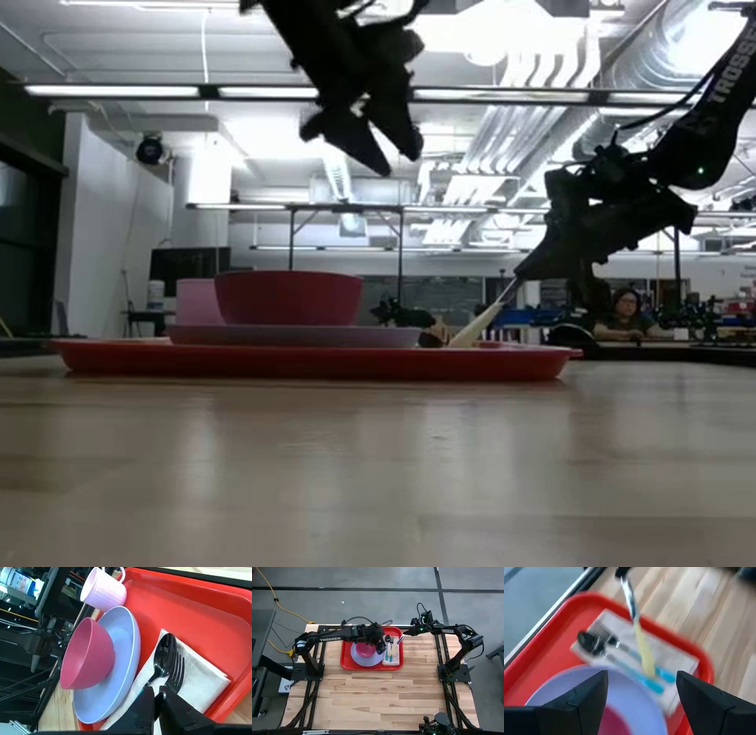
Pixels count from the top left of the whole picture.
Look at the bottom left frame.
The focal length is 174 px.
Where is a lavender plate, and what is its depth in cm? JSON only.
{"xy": [125, 637], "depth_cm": 37.6}
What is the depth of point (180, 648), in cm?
22.5
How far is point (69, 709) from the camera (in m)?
0.53
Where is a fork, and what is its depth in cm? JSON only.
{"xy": [177, 671], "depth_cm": 22.2}
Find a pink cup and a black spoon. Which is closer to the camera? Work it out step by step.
Pink cup: pixel (102, 589), depth ≈ 38.6 cm
Black spoon: pixel (166, 653), depth ≈ 22.9 cm
Compare the depths: 22.9 < 38.6
Closer: black spoon
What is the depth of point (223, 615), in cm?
21.0
